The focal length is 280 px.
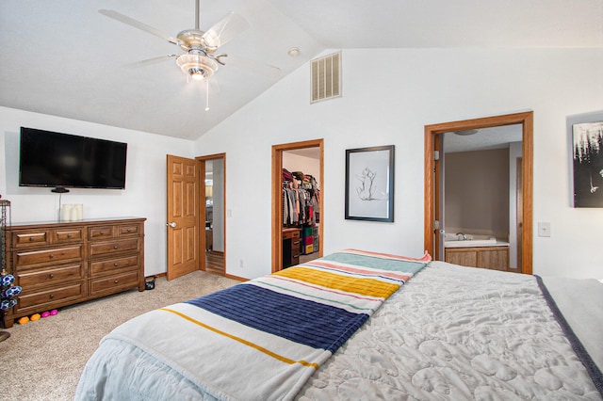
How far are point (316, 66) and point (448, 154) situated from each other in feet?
12.0

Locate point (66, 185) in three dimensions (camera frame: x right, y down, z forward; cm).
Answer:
(-273, -17, 320)

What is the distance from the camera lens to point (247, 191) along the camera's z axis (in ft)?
13.3

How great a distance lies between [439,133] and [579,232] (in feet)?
4.38

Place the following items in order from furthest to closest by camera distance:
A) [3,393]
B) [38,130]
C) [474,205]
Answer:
[474,205] > [38,130] > [3,393]

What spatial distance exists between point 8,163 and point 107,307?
1.88 metres

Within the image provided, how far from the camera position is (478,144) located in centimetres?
472

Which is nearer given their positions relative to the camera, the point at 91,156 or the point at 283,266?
the point at 91,156

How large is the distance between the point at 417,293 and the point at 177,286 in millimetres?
3551

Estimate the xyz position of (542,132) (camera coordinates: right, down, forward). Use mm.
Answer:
(1923, -546, 2201)

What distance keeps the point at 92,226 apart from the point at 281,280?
2.84m

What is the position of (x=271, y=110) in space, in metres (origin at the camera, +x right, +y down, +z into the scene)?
(-0.41, -1.24, 3.79)

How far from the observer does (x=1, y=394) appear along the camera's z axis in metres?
1.76

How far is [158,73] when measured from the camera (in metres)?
2.96

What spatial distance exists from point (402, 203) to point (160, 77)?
2934 mm

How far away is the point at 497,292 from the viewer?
52.6 inches

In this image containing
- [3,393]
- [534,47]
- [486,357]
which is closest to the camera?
[486,357]

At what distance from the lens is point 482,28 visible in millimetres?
2012

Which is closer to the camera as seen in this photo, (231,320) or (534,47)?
(231,320)

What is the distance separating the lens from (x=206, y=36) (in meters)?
1.83

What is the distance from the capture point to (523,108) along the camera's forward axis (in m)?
2.25

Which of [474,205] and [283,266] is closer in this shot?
[283,266]

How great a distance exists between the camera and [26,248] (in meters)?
2.73
